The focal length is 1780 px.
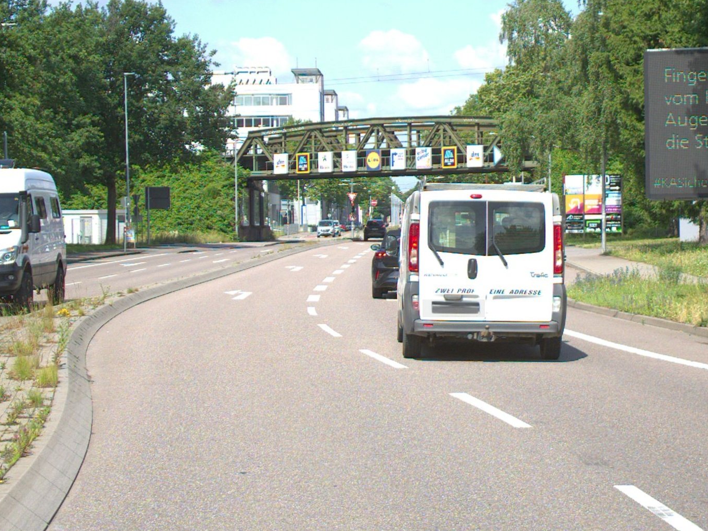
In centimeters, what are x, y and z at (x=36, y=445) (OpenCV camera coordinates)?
(-185, 104, 1039)

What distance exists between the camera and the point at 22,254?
106ft

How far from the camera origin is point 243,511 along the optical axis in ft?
31.2

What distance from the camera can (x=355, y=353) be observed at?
21.9m

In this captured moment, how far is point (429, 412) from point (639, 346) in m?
9.69

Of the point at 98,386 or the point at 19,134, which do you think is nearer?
the point at 98,386

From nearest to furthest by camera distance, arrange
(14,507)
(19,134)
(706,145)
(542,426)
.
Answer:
(14,507)
(542,426)
(706,145)
(19,134)

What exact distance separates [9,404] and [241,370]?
231 inches

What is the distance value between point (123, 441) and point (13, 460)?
218 centimetres

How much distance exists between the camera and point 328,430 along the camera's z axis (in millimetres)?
13442

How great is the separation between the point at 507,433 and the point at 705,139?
1989 centimetres

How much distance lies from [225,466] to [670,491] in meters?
2.80

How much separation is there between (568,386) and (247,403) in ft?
11.9

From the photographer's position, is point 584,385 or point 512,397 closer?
point 512,397

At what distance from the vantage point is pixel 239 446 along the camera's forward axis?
1236cm

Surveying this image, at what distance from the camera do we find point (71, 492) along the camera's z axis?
9860mm

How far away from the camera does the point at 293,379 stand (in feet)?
58.6

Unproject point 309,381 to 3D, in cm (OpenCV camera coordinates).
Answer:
(-44, 115, 1765)

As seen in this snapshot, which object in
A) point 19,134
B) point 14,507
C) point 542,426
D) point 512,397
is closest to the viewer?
point 14,507

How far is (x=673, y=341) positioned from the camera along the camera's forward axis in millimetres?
24972

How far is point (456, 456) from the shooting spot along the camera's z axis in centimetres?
1193

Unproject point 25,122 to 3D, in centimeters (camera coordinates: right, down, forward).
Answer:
(-1298, -561, 7038)
